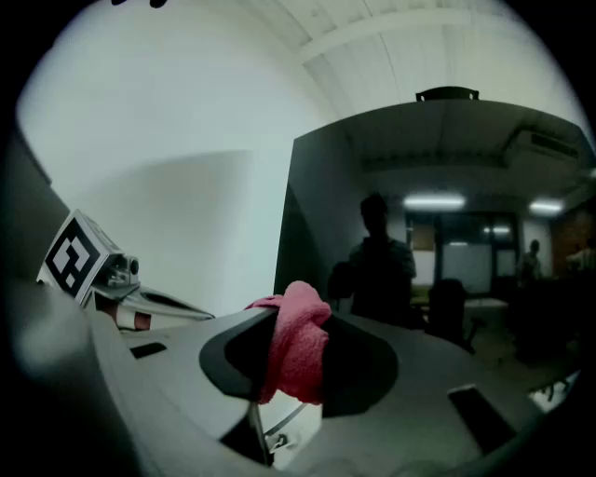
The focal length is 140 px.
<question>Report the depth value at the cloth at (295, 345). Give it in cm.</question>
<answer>about 7.9 cm</answer>
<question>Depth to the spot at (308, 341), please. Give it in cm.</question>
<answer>about 7.9 cm</answer>
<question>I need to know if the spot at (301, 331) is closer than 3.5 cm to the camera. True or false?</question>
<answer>false</answer>
